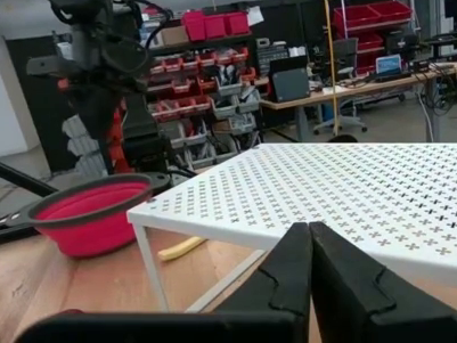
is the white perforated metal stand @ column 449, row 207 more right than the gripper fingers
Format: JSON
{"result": true}
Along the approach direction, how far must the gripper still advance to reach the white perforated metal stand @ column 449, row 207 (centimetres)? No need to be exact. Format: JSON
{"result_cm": 12}
